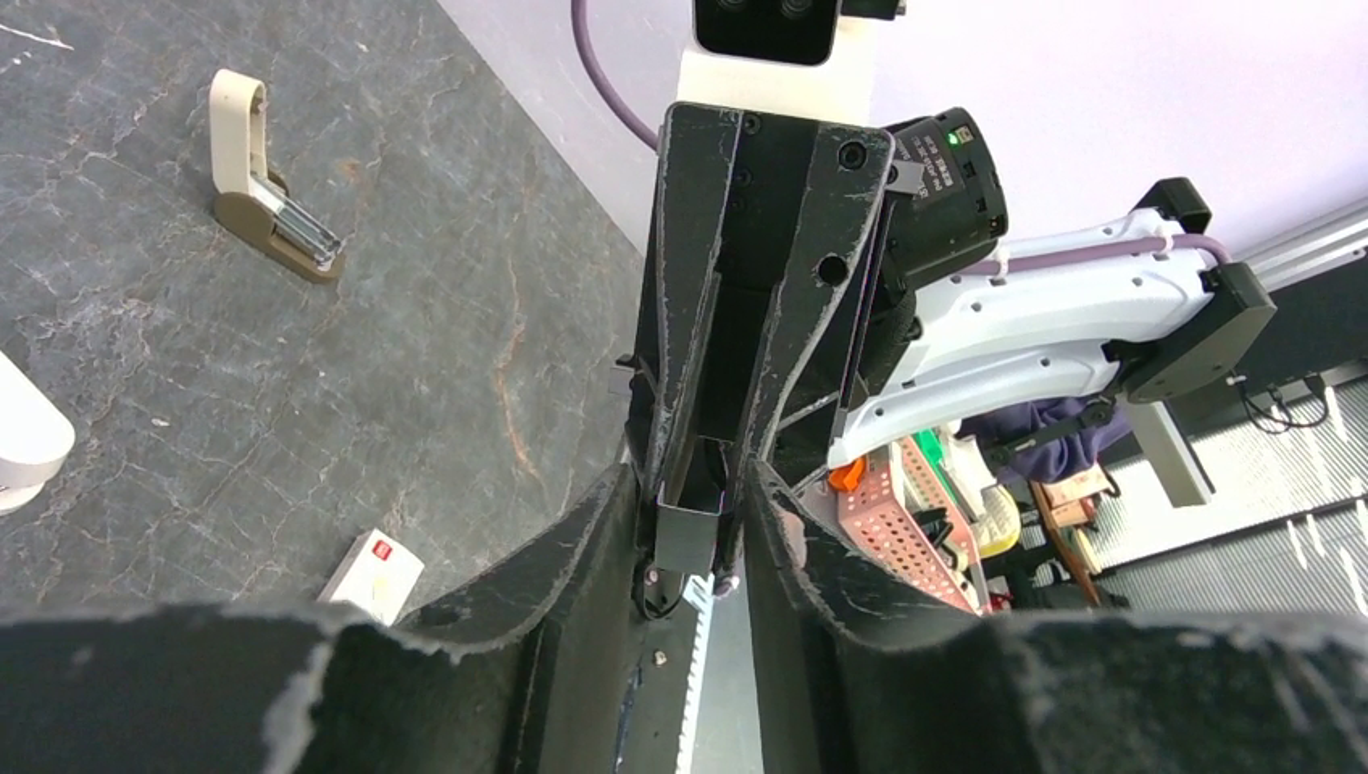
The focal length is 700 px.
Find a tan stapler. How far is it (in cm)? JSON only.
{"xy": [258, 213], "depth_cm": 33.7}
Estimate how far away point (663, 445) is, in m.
0.16
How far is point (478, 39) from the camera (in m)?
0.64
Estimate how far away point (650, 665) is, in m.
0.46
